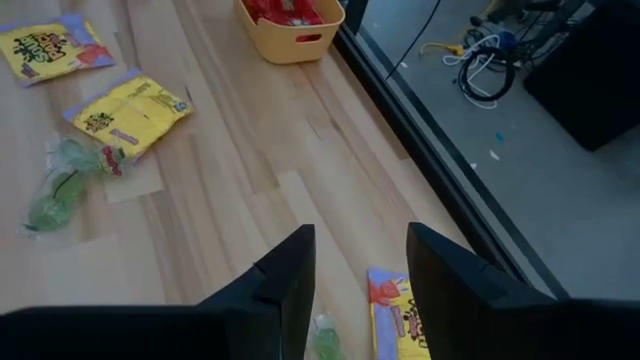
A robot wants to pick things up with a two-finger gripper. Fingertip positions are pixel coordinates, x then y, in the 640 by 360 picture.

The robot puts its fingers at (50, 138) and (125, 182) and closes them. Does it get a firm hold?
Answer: Yes

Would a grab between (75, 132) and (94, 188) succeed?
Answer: Yes

